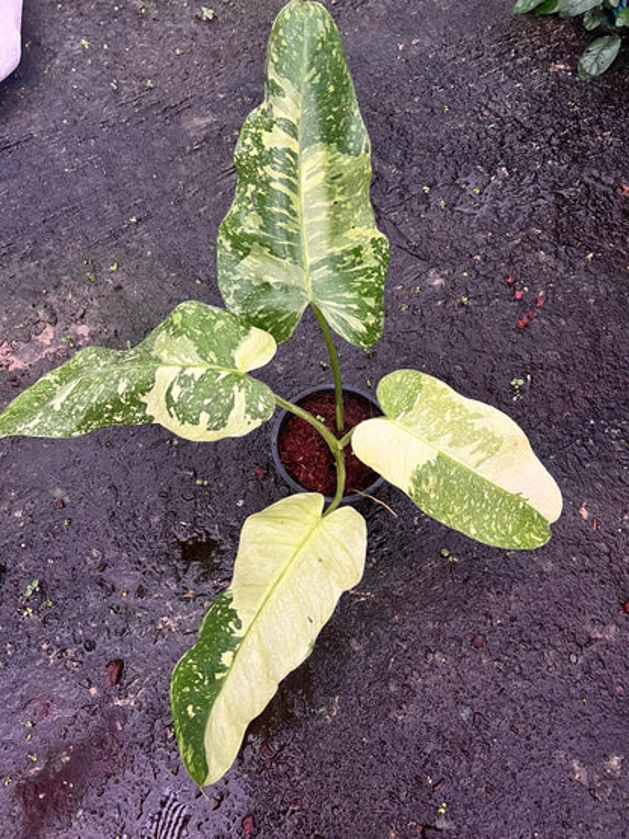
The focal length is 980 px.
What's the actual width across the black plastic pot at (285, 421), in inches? 5.0 inches
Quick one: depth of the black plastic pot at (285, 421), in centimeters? 107.8 centimeters
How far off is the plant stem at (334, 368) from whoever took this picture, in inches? 37.5 inches
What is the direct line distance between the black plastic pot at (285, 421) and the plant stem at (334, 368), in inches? 5.8 inches
